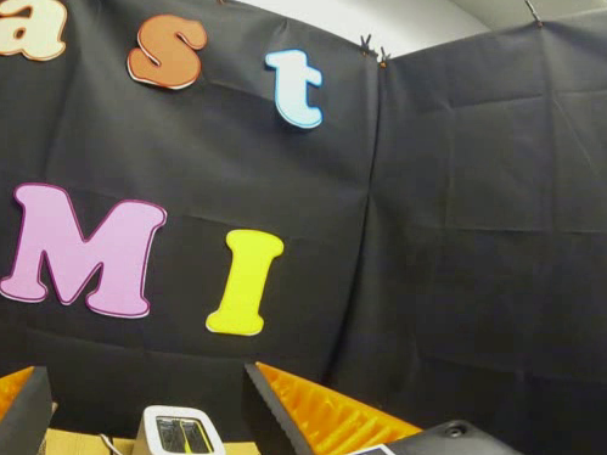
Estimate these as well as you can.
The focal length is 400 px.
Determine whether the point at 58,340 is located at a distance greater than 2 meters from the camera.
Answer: no
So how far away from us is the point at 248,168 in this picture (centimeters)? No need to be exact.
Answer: 108 centimeters
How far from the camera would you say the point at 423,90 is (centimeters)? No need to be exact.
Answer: 126 centimeters
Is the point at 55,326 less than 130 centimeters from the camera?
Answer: yes
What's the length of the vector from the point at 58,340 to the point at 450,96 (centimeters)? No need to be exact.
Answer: 139 centimeters
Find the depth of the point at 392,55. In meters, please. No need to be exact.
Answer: 1.51 meters
